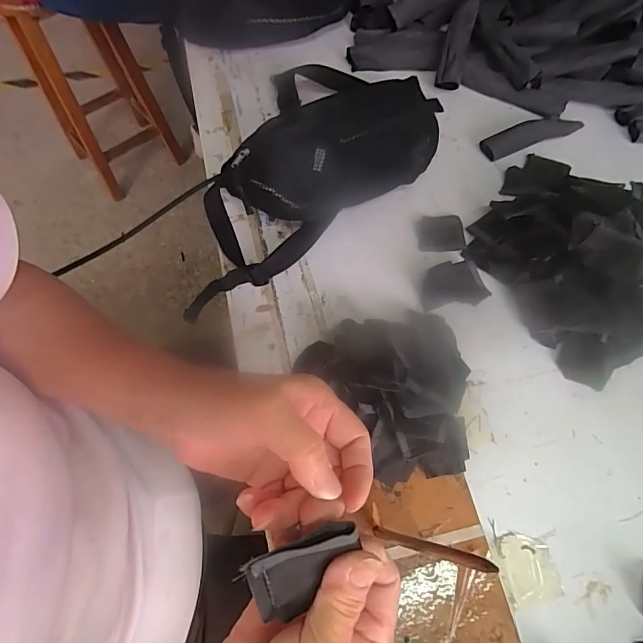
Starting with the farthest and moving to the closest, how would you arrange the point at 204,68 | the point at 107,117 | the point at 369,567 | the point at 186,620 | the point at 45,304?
the point at 107,117
the point at 204,68
the point at 186,620
the point at 45,304
the point at 369,567

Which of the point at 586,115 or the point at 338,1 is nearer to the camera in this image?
the point at 586,115

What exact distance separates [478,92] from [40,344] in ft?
2.032

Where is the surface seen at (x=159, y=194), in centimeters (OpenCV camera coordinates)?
(-59.4, -46.4, 150.0)

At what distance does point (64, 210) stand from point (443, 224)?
1469mm

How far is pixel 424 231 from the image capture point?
19.31 inches

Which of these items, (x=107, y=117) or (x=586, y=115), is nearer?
(x=586, y=115)

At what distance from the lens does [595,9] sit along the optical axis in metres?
0.550

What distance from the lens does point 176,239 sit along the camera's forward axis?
139.5 cm

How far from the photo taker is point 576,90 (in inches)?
22.23

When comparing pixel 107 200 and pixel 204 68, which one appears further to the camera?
pixel 107 200

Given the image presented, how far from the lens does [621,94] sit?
0.557 metres

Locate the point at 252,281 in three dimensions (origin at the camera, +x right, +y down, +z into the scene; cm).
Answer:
(-7.5, -4.4, 44.8)

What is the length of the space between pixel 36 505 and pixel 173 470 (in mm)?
144

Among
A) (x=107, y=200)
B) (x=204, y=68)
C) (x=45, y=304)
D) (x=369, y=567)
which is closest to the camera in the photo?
(x=369, y=567)

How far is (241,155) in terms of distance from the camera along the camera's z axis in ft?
1.464

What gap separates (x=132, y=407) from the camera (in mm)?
224

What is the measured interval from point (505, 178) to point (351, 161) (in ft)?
0.690

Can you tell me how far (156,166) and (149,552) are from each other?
1.497 m

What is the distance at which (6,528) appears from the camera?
19.8 centimetres

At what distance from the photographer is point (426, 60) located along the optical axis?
1.980 feet

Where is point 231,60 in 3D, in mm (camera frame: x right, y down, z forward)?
(-133, -387, 608)

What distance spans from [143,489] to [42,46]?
1.235m
